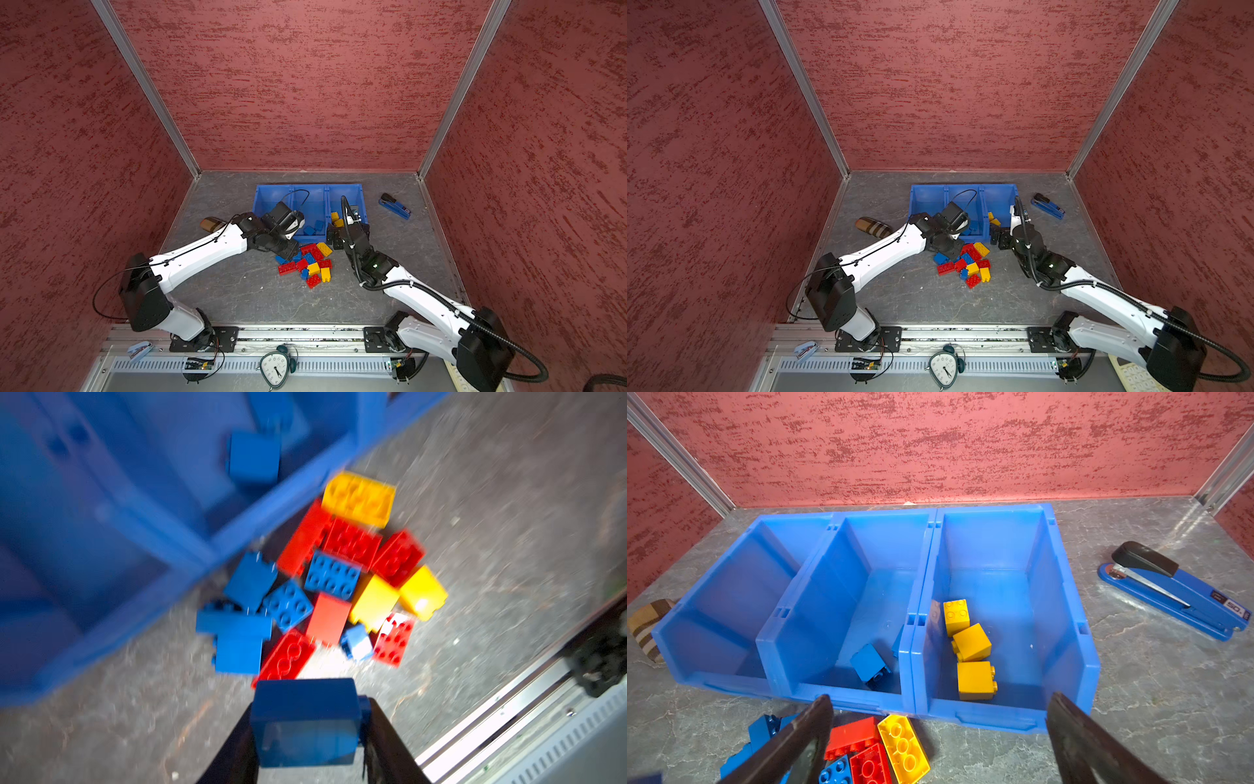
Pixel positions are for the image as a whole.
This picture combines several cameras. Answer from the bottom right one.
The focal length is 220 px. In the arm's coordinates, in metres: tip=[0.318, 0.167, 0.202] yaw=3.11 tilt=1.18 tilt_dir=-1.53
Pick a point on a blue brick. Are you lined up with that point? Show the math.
Blue brick: at (869, 663)
Going straight down, the gripper lands at: (964, 756)
Offset right in the image ~ -0.110 m
Offset up in the image ~ 0.085 m
Image right, in the arm's axes = (cos(yaw), sin(yaw)) = (cos(3.11), sin(3.11)) = (-1.000, 0.032)
Image up, in the arm's axes = (-sin(yaw), cos(yaw)) = (-0.032, -1.000)
Move = offset right * image right + offset up * image up = -0.110 * (-1.000, 0.032) + 0.085 * (-0.032, -1.000) = (0.107, -0.089) m
Target = tip + move = (0.318, 0.167) + (0.107, -0.089) = (0.425, 0.078) m
Length of the move = sqrt(0.107**2 + (-0.089)**2) = 0.139 m
Lined up (within 0.02 m)? 0.139 >= 0.02, so no
